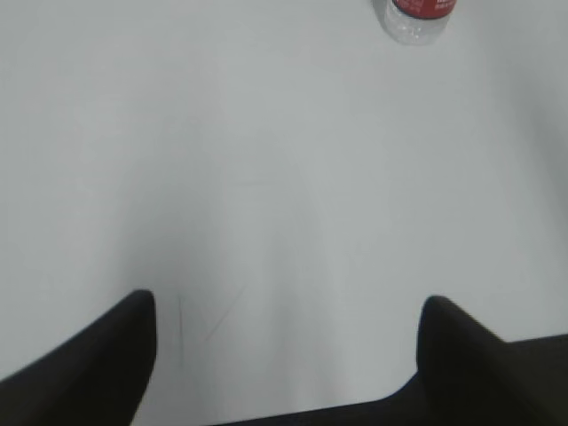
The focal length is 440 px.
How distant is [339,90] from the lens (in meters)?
0.392

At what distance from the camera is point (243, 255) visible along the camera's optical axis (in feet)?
1.054

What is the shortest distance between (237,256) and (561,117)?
30.5cm

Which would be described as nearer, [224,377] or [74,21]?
[224,377]

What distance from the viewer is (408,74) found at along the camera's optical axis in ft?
1.321

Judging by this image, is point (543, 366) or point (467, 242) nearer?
point (543, 366)

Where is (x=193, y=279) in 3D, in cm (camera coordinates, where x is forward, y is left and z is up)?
(31.2, 6.5, -5.8)

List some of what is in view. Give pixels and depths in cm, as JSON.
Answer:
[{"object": "bottle", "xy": [415, 18], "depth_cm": 38.0}]

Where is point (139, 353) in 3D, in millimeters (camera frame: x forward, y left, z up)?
(106, 35, -38)

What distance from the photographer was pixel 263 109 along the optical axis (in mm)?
381

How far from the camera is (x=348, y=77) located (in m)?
0.399

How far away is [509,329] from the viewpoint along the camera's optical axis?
302 millimetres

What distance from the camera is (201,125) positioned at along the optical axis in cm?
37.1

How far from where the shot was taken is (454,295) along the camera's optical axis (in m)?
0.312

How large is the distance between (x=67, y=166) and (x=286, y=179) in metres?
0.174

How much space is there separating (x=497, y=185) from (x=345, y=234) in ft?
0.433

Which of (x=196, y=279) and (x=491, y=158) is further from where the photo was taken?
(x=491, y=158)

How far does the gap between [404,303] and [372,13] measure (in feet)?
0.943
